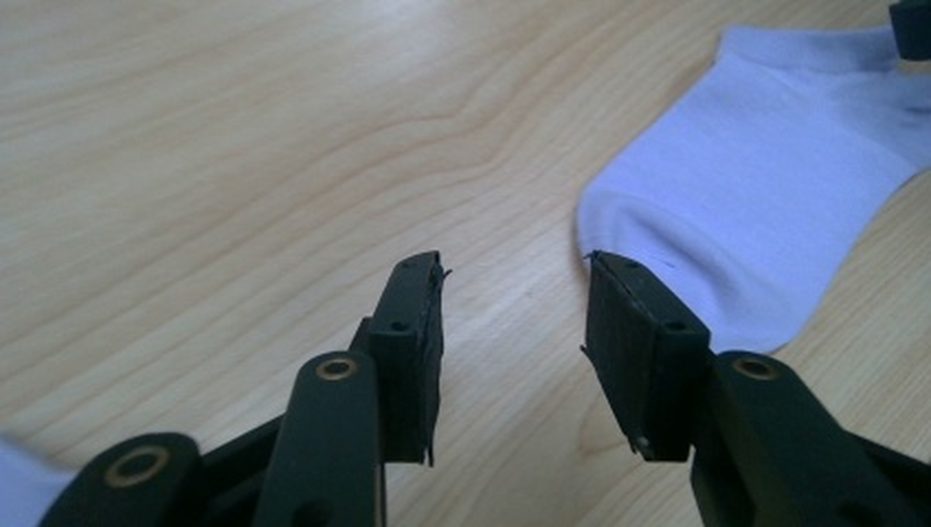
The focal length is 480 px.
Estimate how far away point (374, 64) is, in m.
0.193
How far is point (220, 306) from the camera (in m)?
0.148
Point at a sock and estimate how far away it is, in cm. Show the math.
Location: (734, 200)
Edge pixels: (683, 99), (858, 236)
Apparent size = √((858 - 683)² + (236 - 99)²) = 222 px
True size ≈ 8.0 cm
Depth = focal length · true size / apparent size = 480 · 8.0 / 222 = 17.3 cm
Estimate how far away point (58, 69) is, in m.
0.184
